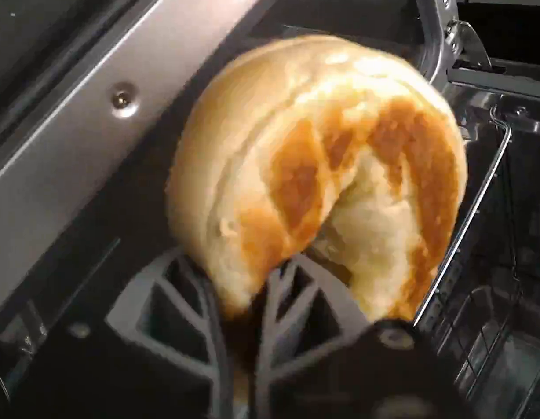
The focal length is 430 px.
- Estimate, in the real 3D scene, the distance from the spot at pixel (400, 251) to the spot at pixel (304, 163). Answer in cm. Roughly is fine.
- 5 centimetres.
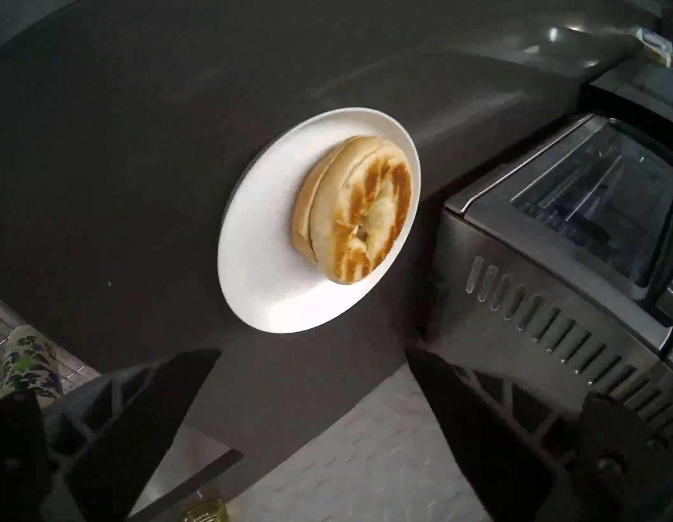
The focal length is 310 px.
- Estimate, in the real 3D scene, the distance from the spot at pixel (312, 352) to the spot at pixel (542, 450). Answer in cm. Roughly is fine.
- 30 centimetres.
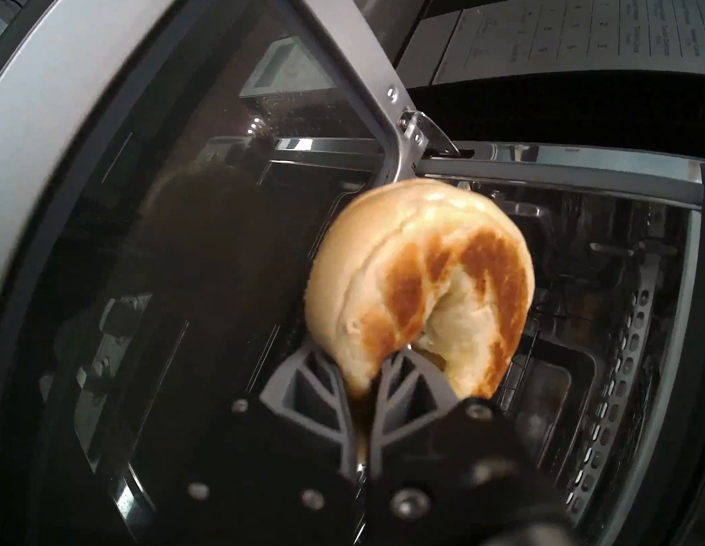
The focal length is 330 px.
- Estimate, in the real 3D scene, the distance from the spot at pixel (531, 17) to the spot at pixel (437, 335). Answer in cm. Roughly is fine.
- 22 centimetres.
